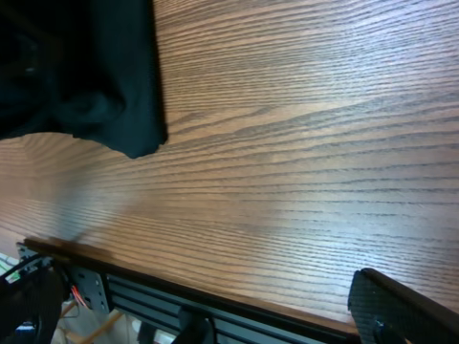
Q: Where do I need to move, side to side and up and down, to be pointing at the black fabric @ (90, 99)? Roughly is fine.
A: Slide 12 cm to the left and 0 cm up.
Q: Tell me the along-axis distance from the gripper's tips to the black fabric @ (90, 99). Roughly is fine.
A: 25 cm from the fingertips.
